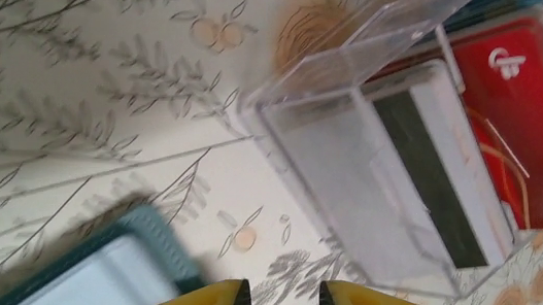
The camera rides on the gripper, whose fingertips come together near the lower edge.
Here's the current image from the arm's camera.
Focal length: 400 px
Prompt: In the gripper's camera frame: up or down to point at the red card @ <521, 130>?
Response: up

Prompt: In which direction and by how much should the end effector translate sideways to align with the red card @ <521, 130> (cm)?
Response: 7.9 right

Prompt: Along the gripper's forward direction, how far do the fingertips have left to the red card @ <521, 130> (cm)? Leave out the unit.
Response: 5.3

